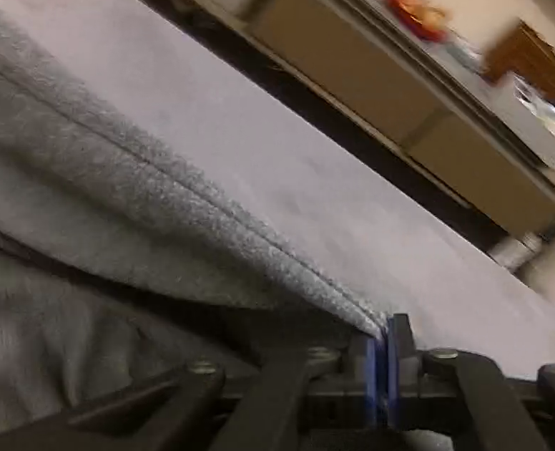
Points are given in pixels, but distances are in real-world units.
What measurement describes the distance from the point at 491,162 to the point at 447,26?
1.607 ft

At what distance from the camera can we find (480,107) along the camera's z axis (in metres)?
1.368

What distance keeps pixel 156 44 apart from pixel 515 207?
1.352 m

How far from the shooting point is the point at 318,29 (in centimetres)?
130.0

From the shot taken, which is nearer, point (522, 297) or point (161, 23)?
point (161, 23)

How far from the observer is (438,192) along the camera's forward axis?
1658mm

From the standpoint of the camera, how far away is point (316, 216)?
0.473 meters

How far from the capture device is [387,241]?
0.521 metres

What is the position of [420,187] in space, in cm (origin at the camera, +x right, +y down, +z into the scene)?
(45.1, -12.1, 165.2)

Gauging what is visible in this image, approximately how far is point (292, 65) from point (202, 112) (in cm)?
97.2

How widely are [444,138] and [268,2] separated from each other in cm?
61.2

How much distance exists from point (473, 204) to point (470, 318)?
1116mm

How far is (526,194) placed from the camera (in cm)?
149.0

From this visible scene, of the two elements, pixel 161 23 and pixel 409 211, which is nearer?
pixel 161 23

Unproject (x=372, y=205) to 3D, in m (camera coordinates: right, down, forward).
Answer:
(0.099, -0.021, 0.549)

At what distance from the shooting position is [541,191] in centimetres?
147.1

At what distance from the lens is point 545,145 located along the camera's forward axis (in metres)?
1.377

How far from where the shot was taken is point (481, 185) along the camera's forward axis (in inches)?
58.96

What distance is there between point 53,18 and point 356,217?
336mm

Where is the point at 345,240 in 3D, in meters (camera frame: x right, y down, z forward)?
(0.061, 0.013, 0.477)
